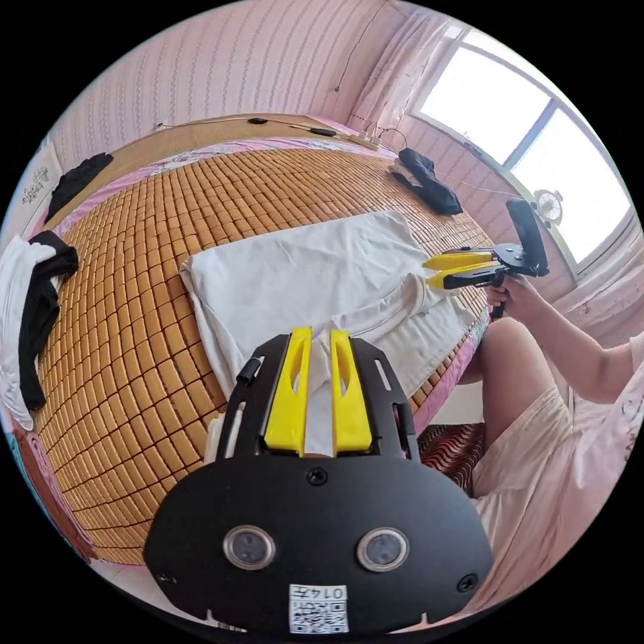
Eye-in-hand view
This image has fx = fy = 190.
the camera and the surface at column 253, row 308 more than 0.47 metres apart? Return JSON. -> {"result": false}
